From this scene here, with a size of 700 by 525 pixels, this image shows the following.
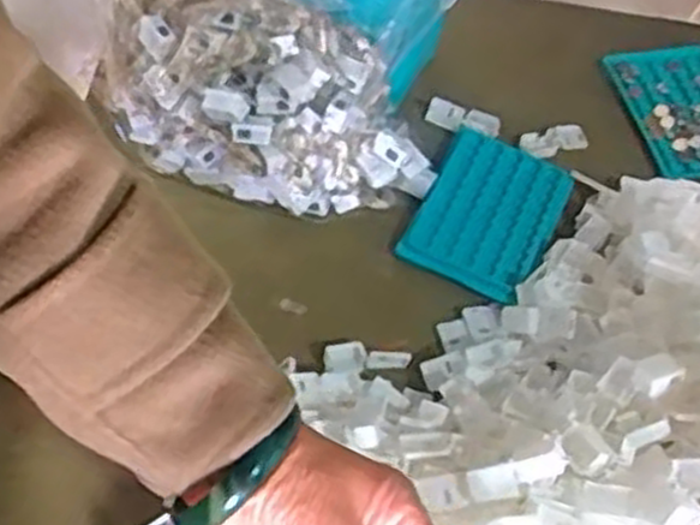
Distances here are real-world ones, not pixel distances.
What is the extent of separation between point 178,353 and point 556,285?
34.8 cm

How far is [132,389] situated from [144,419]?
14mm

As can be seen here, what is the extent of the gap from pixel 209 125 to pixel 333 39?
103 mm

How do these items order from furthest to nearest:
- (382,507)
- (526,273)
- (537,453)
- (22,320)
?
(526,273)
(537,453)
(382,507)
(22,320)

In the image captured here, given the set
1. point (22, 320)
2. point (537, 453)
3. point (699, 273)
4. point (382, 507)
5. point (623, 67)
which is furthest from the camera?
point (623, 67)

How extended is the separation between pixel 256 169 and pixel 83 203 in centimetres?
28.8

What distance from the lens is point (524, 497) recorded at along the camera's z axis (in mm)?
506

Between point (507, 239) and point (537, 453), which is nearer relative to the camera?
point (537, 453)

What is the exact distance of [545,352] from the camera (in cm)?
61.5

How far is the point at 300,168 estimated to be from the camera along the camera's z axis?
621mm

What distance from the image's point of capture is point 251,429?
355mm

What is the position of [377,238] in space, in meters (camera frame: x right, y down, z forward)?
(0.019, -0.017, 0.670)

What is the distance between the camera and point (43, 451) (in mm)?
563

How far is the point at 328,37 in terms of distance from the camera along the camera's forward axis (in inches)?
24.92

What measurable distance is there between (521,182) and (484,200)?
0.034 m

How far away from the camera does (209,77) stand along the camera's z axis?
61.1 centimetres

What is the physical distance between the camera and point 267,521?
0.356 m

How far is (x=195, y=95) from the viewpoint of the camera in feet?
1.991

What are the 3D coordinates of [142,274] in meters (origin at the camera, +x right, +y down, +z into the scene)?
(-0.077, 0.004, 0.347)

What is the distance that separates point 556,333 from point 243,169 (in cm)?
22.7

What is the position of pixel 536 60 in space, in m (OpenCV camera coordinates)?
(0.150, -0.163, 0.788)

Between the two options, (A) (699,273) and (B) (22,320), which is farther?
(A) (699,273)

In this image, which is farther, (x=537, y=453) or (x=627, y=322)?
(x=627, y=322)
